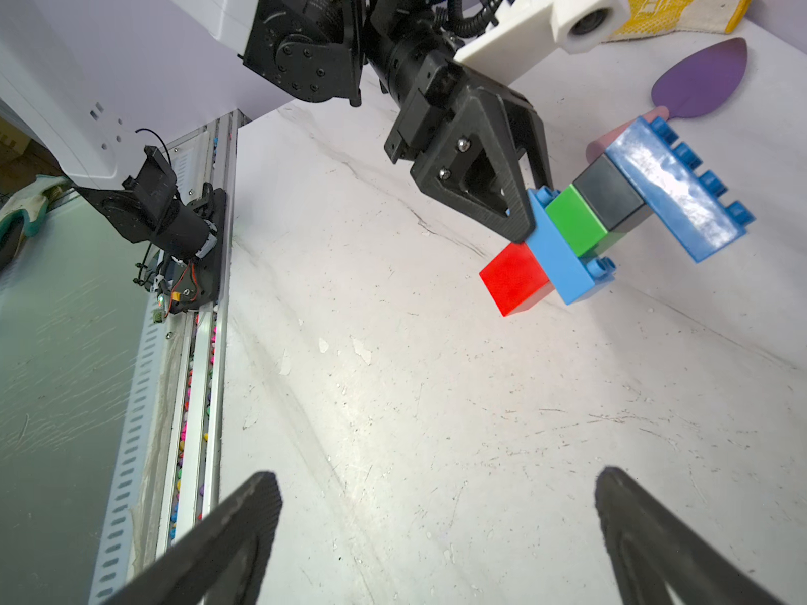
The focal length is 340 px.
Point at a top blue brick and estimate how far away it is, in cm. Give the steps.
Pixel: (681, 196)
Edges: (628, 128), (728, 243)
Span in the image = sqrt((728 - 628)**2 + (243 - 128)**2) = 152 px
Real span ~ 6.4 cm
Depth = focal length * real span / span in the image = 340 * 6.4 / 152 = 14.3 cm
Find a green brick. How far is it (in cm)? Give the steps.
Pixel: (570, 213)
Edges: (556, 197), (600, 251)
Span in the image = sqrt((600 - 556)**2 + (251 - 197)**2) = 70 px
Real span ~ 3.6 cm
Depth = focal length * real span / span in the image = 340 * 3.6 / 70 = 17.5 cm
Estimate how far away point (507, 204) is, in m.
0.200
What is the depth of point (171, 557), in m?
0.066
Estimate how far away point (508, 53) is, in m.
0.204
